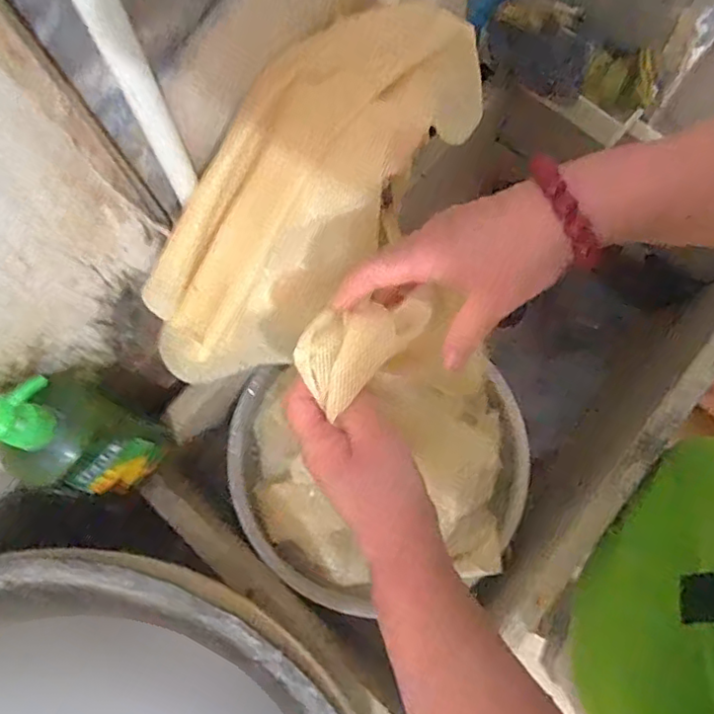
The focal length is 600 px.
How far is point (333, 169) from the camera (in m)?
0.44
